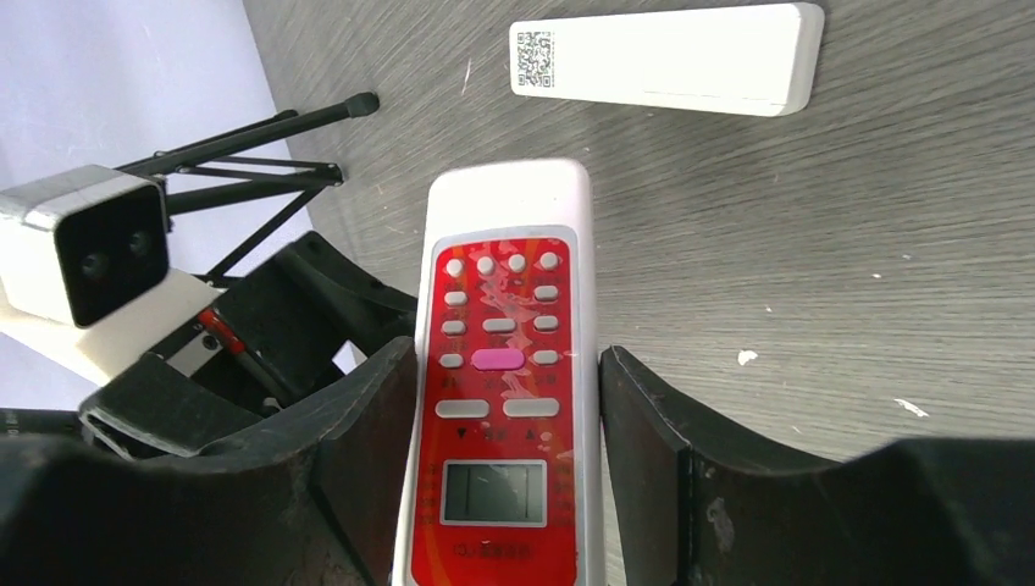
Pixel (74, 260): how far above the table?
22.0 cm.

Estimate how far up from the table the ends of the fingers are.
13.1 cm.

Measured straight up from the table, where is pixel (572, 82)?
2.2 cm.

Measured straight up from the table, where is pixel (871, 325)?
0.0 cm.

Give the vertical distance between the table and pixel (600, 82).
2.2 cm.

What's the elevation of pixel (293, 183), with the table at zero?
5.8 cm.

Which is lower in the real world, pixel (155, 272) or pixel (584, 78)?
Pixel (584, 78).

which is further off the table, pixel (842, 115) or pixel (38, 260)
Pixel (38, 260).

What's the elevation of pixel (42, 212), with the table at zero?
22.2 cm.

